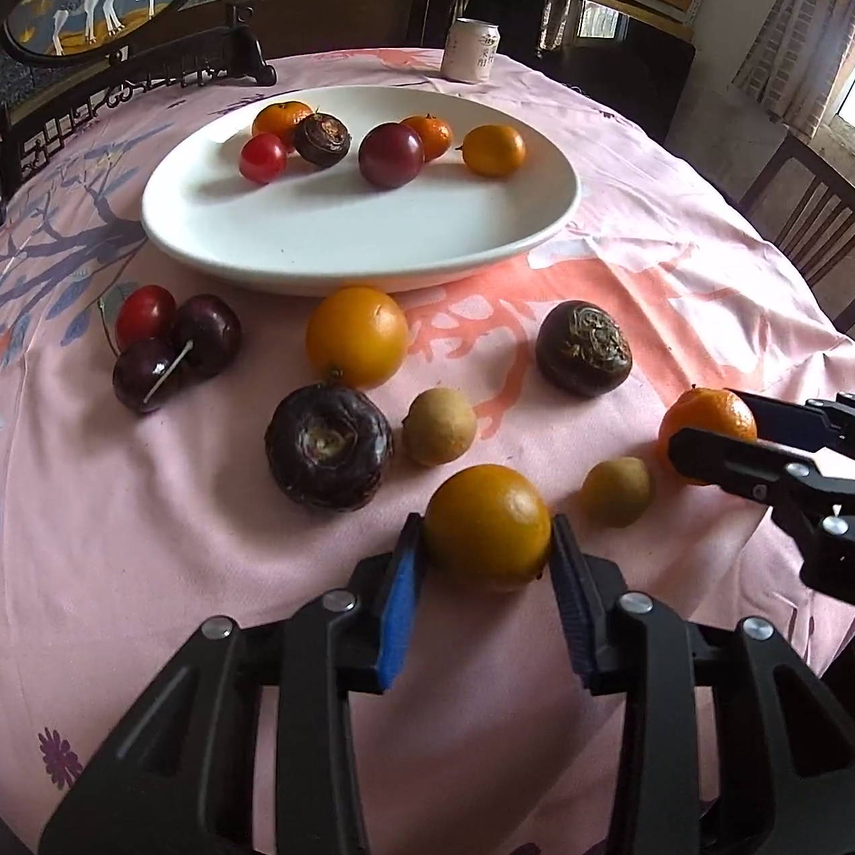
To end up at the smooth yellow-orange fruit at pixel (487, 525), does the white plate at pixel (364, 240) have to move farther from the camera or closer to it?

closer

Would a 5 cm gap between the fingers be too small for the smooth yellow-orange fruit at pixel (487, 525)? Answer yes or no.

no

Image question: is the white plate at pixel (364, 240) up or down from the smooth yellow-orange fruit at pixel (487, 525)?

up

